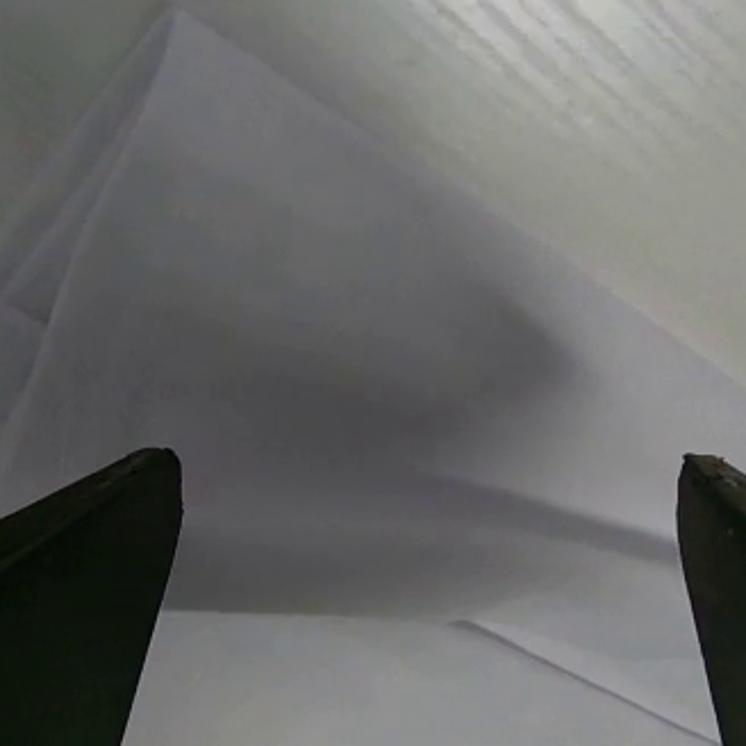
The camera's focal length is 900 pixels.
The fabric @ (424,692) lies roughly ten centimetres from the fingertips.
